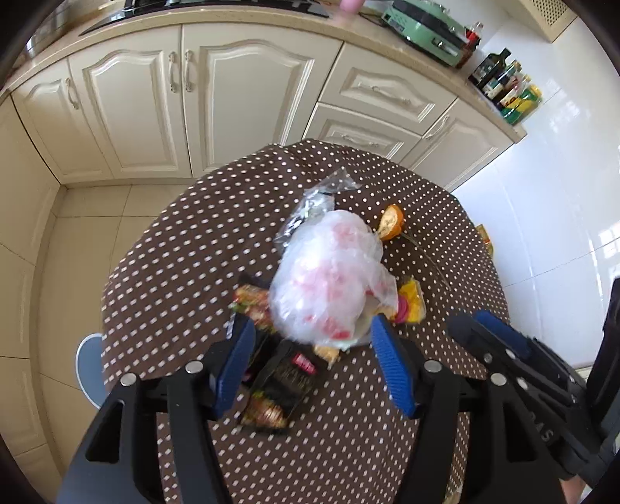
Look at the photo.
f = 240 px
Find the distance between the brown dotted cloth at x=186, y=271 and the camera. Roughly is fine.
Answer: 19 cm or so.
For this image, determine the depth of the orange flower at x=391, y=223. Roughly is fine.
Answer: Estimated at 24 cm.
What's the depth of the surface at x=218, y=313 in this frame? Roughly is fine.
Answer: 19 cm or so.
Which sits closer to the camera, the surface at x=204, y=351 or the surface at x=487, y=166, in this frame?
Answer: It's the surface at x=204, y=351.
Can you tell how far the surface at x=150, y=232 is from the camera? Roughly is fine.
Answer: Approximately 19 cm.
